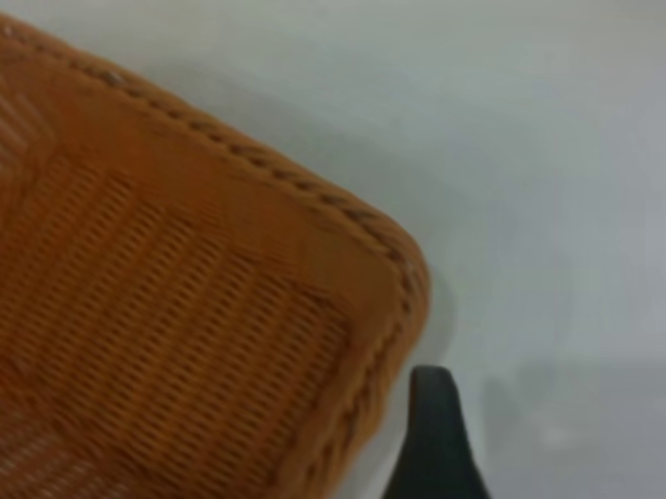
Find the distance between the basket seen at (188,313) and the surface at (437,452).
Options: 267 mm | 473 mm
267 mm
Could you estimate how far the surface at (631,382) is from the camera?
Options: 154 mm | 297 mm
297 mm
From this vantage point, how far off is the surface at (435,308)?
Options: 1524 mm | 3290 mm | 706 mm | 327 mm
327 mm
How do the basket seen at (188,313) and the surface at (437,452) compare, which is closer to the camera?
Options: the basket seen at (188,313) | the surface at (437,452)
the surface at (437,452)
